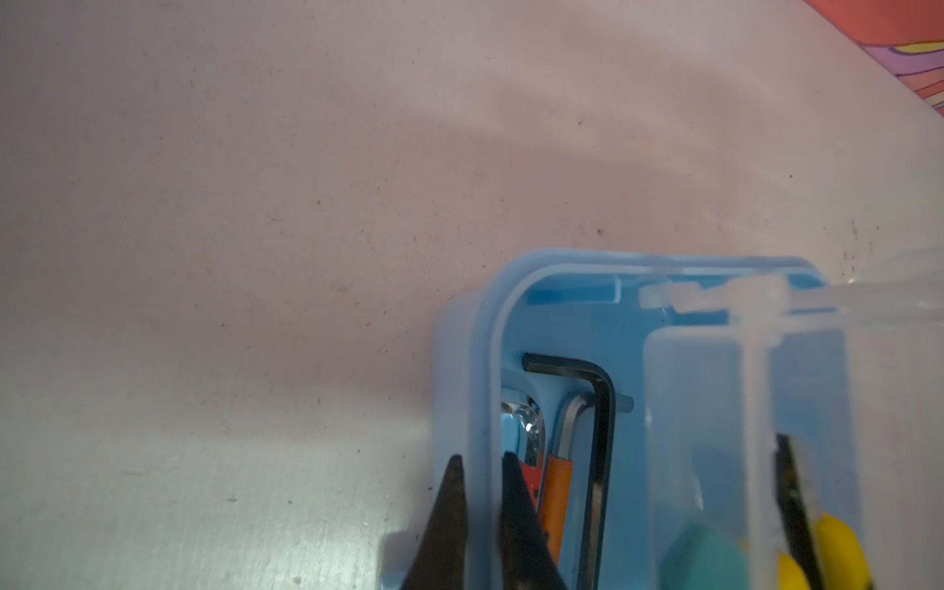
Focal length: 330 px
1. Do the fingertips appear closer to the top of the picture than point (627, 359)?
No.
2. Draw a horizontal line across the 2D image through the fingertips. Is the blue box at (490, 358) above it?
Yes.
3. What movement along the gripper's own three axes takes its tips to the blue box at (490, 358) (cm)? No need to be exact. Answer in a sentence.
My fingers reach the blue box at (490, 358) once I move 0 centimeters right, 4 centimeters up and 0 centimeters forward.
